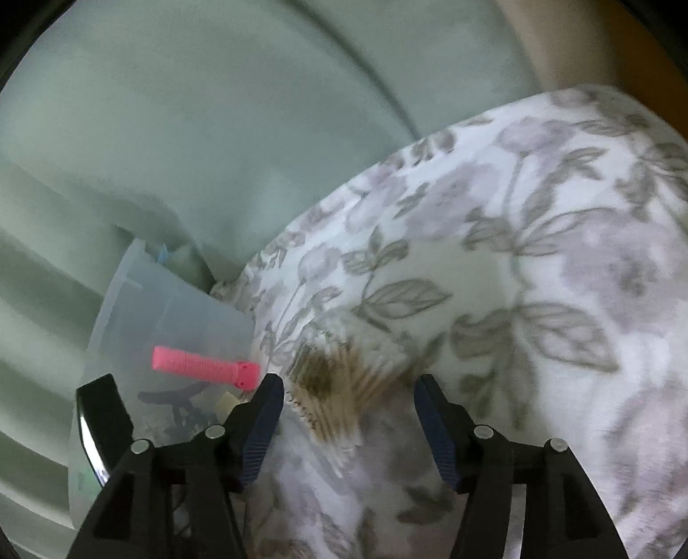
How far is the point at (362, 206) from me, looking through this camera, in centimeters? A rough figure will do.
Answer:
The estimated depth of the point at (362, 206) from the camera is 25 cm.
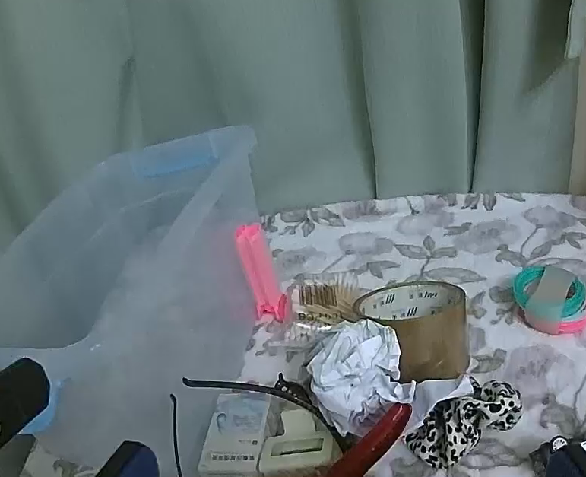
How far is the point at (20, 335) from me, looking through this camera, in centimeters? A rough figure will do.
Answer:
The estimated depth of the point at (20, 335) from the camera is 37 cm.
